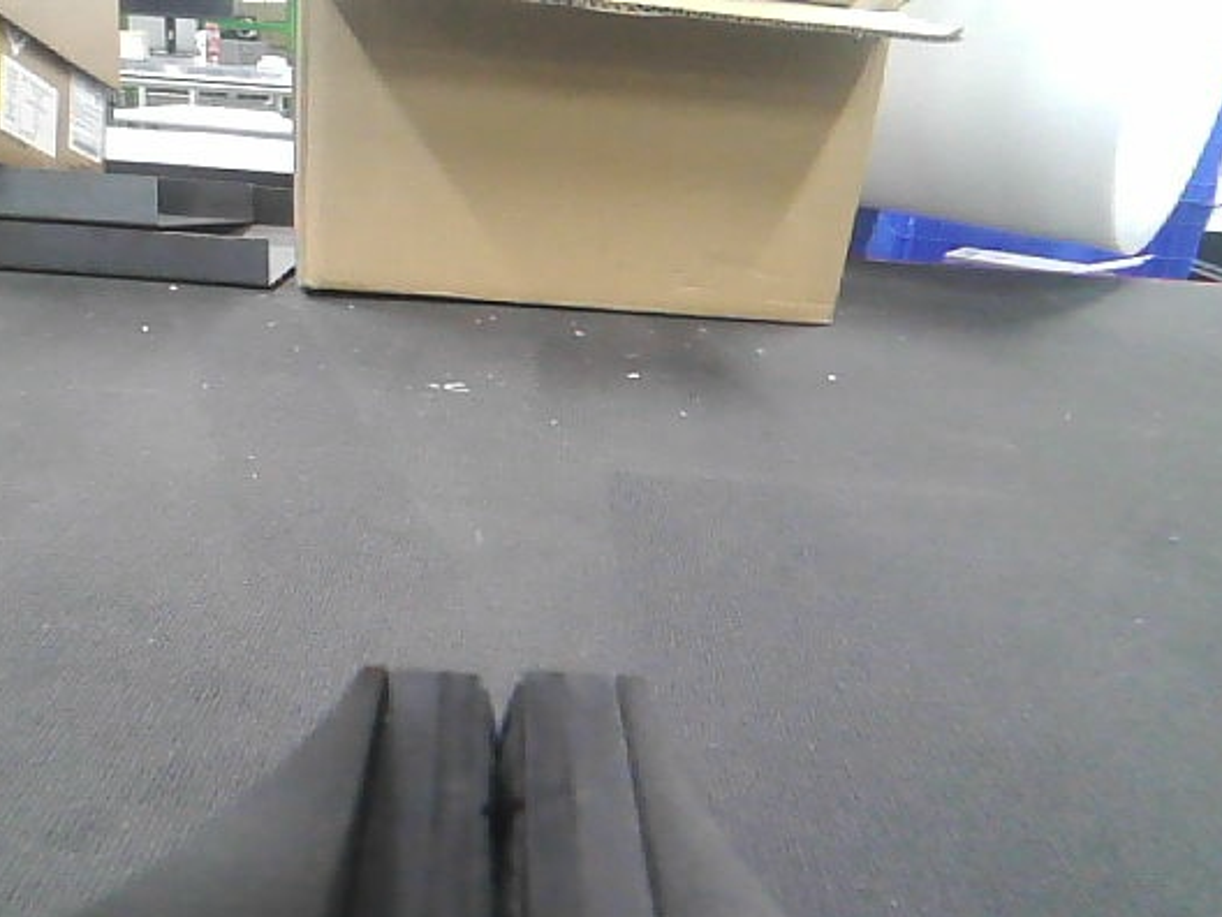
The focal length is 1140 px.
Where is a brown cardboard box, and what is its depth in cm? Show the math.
Location: (658, 156)
Edges: (302, 127), (863, 166)
Apparent size = √((863 − 302)² + (166 − 127)²) = 562 px
Real size ≈ 43.2 cm
Depth = focal length × real size / apparent size = 1140 × 43.2 / 562 = 87.6 cm
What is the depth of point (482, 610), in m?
0.445
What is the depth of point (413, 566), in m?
0.479
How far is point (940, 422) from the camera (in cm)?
71.5
